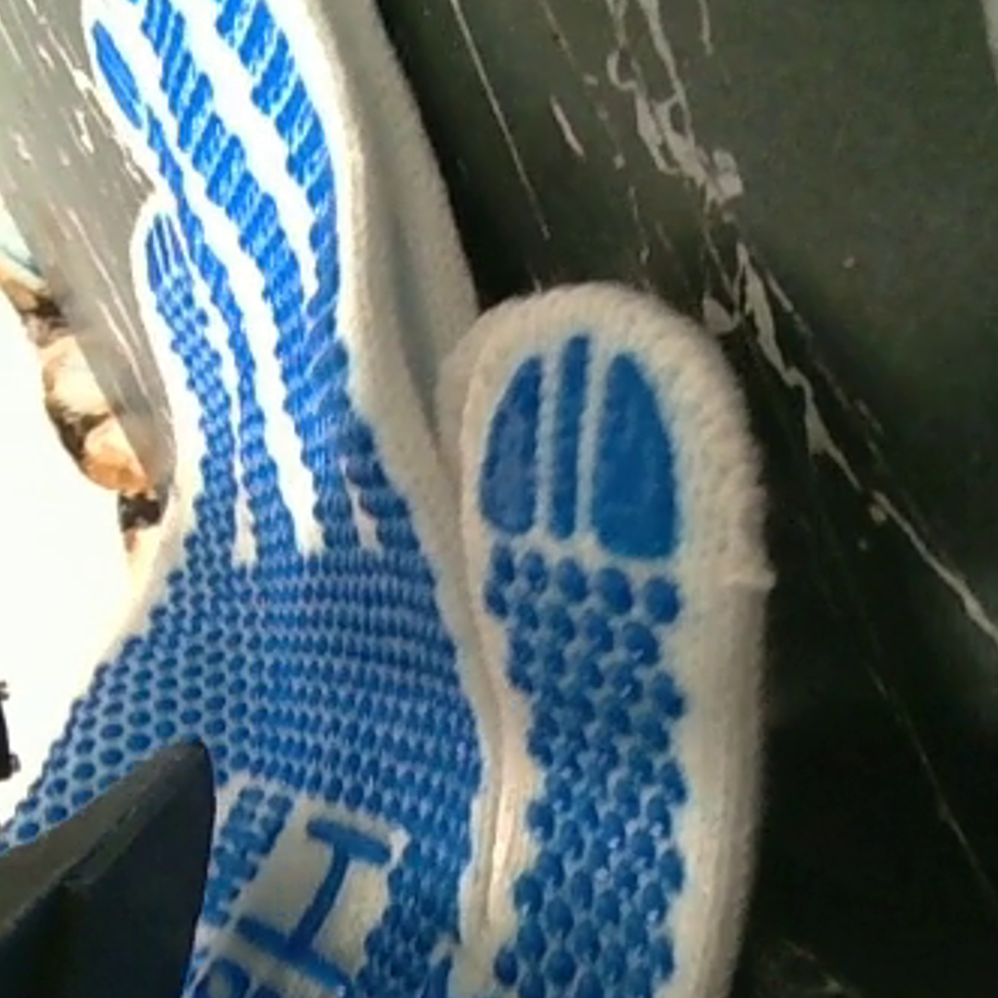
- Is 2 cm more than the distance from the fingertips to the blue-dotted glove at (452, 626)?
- no
